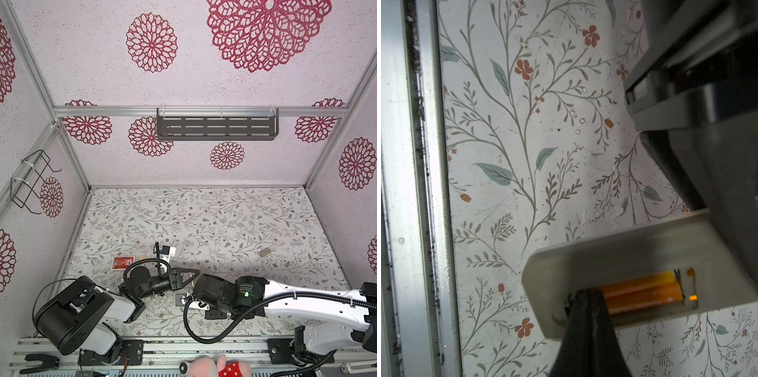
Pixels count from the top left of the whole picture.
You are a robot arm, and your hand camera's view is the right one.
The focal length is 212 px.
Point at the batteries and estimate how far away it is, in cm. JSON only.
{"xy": [641, 292], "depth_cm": 9.2}
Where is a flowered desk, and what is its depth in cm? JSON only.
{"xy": [519, 130], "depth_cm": 19.8}
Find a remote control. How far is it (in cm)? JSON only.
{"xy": [616, 257], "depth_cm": 8.8}
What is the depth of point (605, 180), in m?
0.23
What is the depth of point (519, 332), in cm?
21.4
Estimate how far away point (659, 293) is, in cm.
9.2
